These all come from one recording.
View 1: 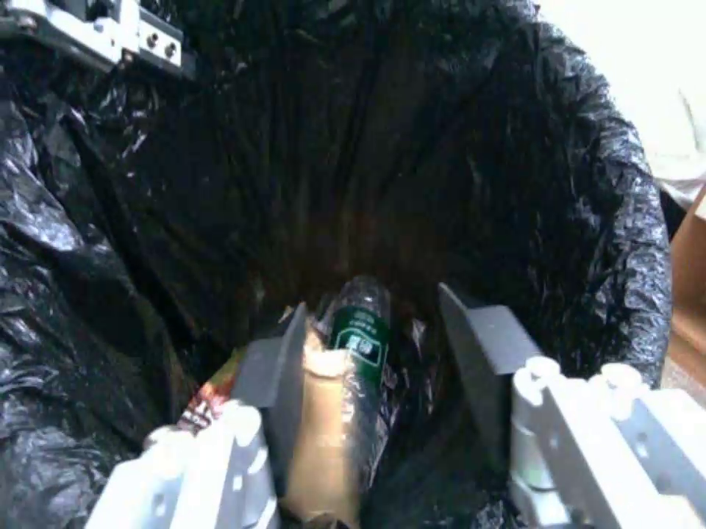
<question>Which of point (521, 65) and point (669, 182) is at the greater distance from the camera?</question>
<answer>Point (669, 182).</answer>
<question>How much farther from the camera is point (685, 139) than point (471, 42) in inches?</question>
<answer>Approx. 21.8in.</answer>
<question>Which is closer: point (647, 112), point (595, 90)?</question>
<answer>Point (595, 90).</answer>
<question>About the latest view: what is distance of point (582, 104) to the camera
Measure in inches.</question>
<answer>Approx. 7.0in.</answer>
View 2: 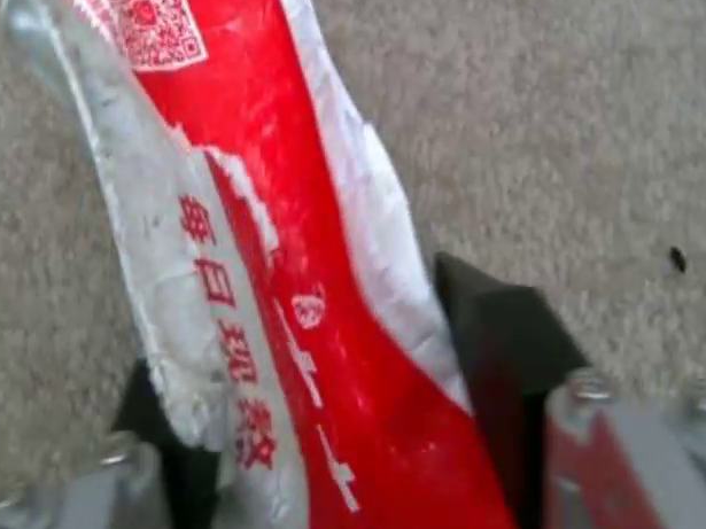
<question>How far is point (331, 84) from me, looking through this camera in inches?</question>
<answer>Approx. 4.9in.</answer>
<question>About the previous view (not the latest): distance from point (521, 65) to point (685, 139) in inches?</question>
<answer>Approx. 33.8in.</answer>
